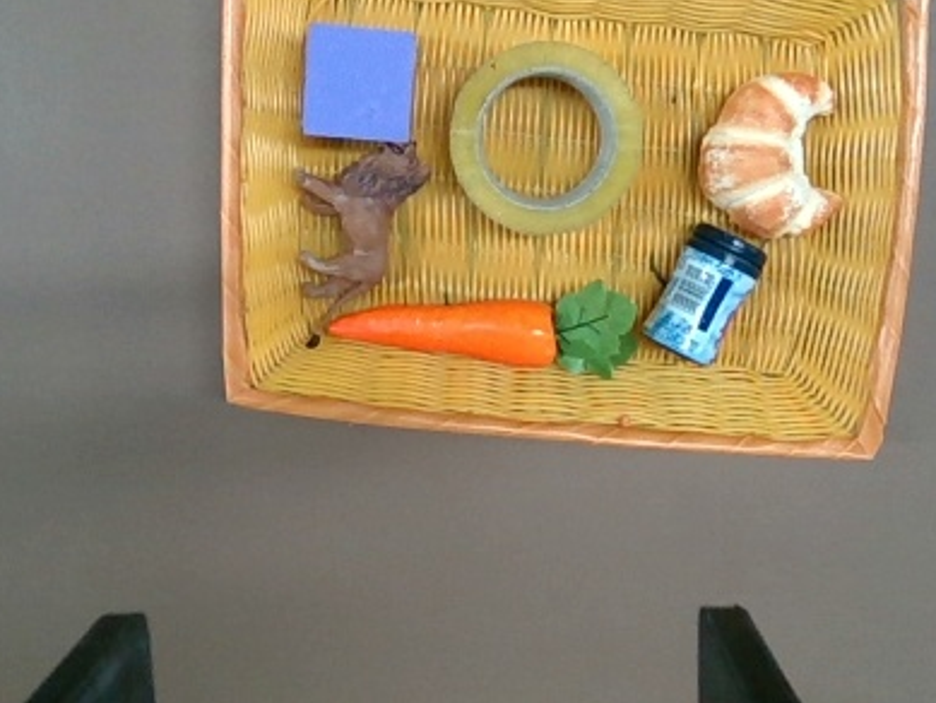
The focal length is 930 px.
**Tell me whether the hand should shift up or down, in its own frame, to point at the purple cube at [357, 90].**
up

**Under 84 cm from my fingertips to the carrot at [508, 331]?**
yes

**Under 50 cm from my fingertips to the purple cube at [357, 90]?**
yes

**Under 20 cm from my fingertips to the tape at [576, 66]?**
no

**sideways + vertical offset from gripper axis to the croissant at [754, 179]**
16.9 cm to the right / 7.7 cm up

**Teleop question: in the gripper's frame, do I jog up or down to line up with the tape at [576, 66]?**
up

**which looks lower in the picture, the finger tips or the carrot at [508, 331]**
the finger tips

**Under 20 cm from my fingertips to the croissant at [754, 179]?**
no

